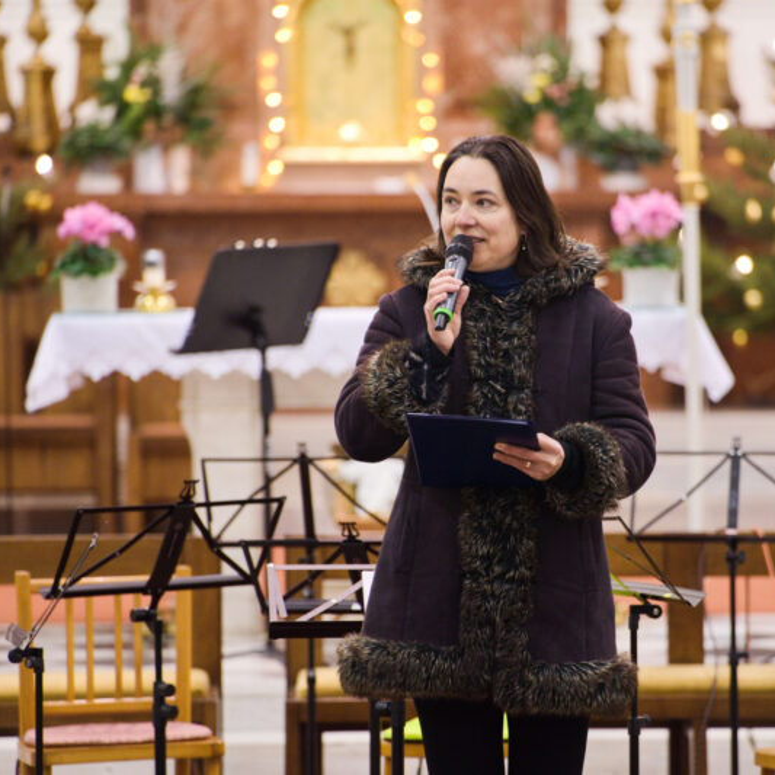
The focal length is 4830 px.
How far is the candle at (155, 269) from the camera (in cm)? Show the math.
Endpoints: (151, 248), (154, 286)
Physical size ≈ 11.5 cm
Size in pixels = √((154 - 151)² + (286 - 248)²) = 38 px
Depth = focal length × physical size / size in pixels = 4830 × 11.5 / 38 = 1461.7 cm
